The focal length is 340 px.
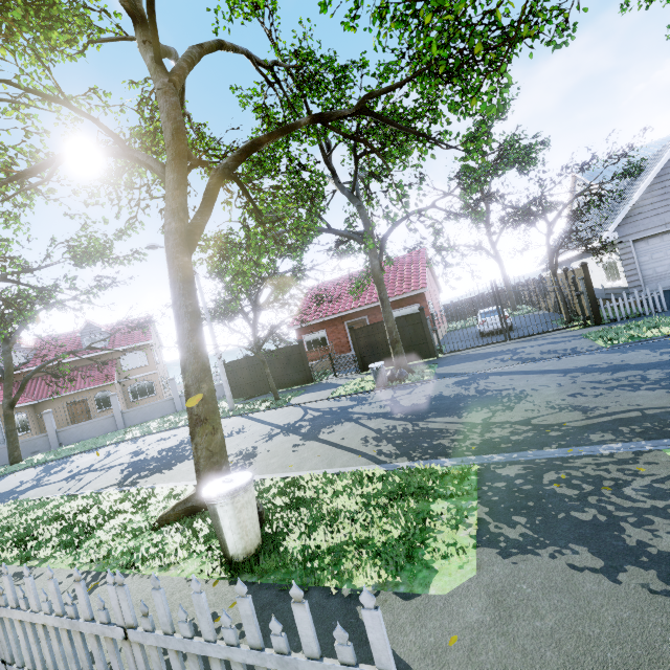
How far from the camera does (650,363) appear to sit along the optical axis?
7844 millimetres

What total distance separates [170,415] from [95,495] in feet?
46.5

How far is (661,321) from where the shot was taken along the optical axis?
11.0m

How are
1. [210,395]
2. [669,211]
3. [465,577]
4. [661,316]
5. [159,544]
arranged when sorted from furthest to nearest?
1. [669,211]
2. [661,316]
3. [210,395]
4. [159,544]
5. [465,577]

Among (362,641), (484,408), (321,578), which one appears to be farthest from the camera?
(484,408)

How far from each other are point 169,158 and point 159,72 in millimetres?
1899

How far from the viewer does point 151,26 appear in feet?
20.6

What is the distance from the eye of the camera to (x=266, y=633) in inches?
120

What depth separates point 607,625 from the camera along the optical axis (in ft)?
7.71

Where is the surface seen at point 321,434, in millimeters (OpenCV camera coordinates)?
(-359, 2747, 9203)

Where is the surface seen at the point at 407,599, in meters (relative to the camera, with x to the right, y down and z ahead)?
(0.65, 2.37, 3.01)

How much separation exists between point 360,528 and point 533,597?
2.00 meters

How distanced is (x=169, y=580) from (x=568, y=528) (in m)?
4.68

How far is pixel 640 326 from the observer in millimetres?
11320

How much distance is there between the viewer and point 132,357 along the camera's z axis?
3222 centimetres

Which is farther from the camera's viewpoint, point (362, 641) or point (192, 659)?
point (362, 641)

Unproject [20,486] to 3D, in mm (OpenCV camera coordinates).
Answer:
(-12362, 5944, 13164)

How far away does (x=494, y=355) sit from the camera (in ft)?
44.1

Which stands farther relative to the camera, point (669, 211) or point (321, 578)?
point (669, 211)

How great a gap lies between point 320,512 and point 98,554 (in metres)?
3.87

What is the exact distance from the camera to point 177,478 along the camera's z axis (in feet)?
28.9

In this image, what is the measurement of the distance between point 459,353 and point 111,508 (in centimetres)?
1431

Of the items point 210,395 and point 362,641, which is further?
point 210,395
